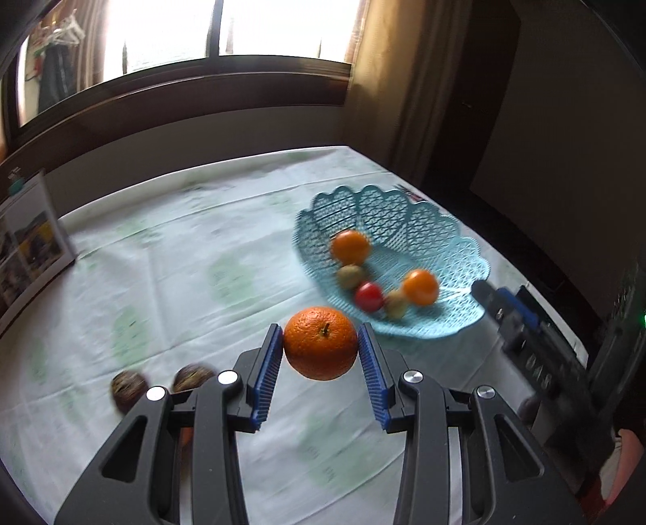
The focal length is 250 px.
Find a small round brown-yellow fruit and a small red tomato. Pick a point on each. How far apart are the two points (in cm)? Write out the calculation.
Small round brown-yellow fruit: pixel (351, 276), depth: about 23.8 cm
Small red tomato: pixel (368, 298), depth: about 22.6 cm
Difference in the image plane: about 2.5 cm
Depth difference = 23.8 - 22.6 = 1.2 cm
Total distance = sqrt(difference in the image plane^2 + depth difference^2) = sqrt(2.5^2 + 1.2^2) = 2.8 cm
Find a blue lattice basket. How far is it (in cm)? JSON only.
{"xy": [409, 236], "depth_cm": 31.5}
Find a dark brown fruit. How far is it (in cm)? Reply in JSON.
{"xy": [128, 385], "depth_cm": 13.3}
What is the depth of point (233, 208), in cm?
32.9
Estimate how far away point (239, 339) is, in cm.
20.3
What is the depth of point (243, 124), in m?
0.619
